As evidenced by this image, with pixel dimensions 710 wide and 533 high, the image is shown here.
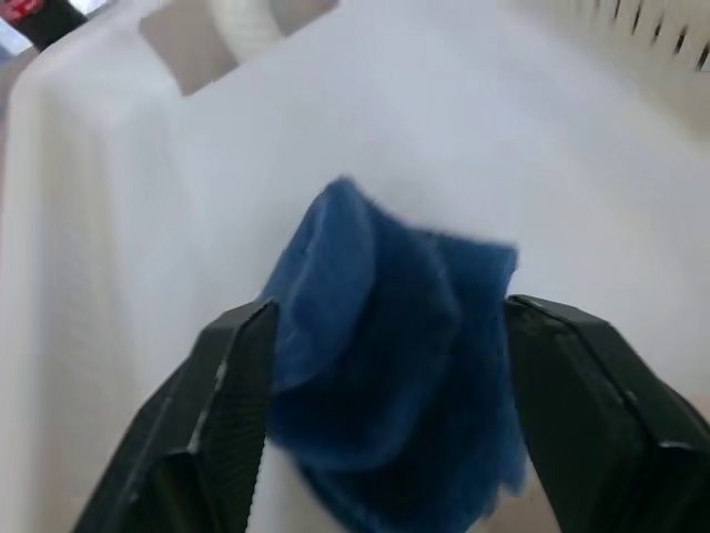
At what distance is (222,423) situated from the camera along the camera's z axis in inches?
2.51

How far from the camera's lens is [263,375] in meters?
0.085

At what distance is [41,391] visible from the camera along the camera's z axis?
0.129 m

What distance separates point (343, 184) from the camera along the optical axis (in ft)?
0.426

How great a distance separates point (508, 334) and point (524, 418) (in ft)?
0.063

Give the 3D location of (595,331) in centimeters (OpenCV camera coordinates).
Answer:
(4.1, 1.1, 7.2)

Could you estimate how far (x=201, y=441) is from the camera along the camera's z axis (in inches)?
2.28

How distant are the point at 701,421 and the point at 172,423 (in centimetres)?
7.2

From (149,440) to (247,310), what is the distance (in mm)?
32

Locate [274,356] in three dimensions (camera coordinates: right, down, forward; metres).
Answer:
(-0.016, 0.019, 0.093)

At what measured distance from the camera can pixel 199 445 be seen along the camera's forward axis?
0.057 m

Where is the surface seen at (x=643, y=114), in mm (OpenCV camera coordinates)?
(102, -52, 149)

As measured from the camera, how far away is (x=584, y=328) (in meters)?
0.073

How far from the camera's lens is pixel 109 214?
0.684ft

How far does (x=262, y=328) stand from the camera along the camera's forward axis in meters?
0.085

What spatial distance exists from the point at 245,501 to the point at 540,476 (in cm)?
5.2

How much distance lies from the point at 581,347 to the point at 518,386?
2.2cm
